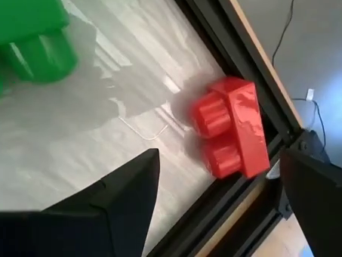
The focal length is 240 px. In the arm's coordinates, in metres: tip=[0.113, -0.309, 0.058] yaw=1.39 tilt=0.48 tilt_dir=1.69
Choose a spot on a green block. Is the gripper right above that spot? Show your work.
Green block: pixel (7, 49)
Spot straight below the gripper: (166, 127)
Gap right in the image ≈ -0.079 m
Gap up in the image ≈ 0.050 m
Image right, in the arm's axes = (cos(yaw), sin(yaw)) = (cos(1.39), sin(1.39)) = (0.180, 0.984)
Image up, in the arm's axes = (-sin(yaw), cos(yaw)) = (-0.984, 0.180)
Move = gap right × image right + gap up × image up = -0.079 × (0.180, 0.984) + 0.050 × (-0.984, 0.180) = (-0.063, -0.069) m
New position = tip + move = (0.113, -0.309) + (-0.063, -0.069) = (0.050, -0.378) m
Distance to move = √((-0.063)² + (-0.069)²) = 0.093 m
Lined up (within 0.02 m)? 0.093 ≥ 0.02, so no
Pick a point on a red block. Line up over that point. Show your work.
Red block: pixel (233, 138)
Spot straight below the gripper: (166, 127)
Gap right in the image ≈ 0.038 m
Gap up in the image ≈ -0.005 m
Image right, in the arm's axes = (cos(yaw), sin(yaw)) = (cos(1.39), sin(1.39)) = (0.180, 0.984)
Image up, in the arm's axes = (-sin(yaw), cos(yaw)) = (-0.984, 0.180)
Move = gap right × image right + gap up × image up = 0.038 × (0.180, 0.984) + (-0.005) × (-0.984, 0.180) = (0.012, 0.036) m
New position = tip + move = (0.113, -0.309) + (0.012, 0.036) = (0.125, -0.273) m
Distance to move = √(0.012² + 0.036²) = 0.038 m
Already lined up (within 0.02 m)? 0.038 ≥ 0.02, so no
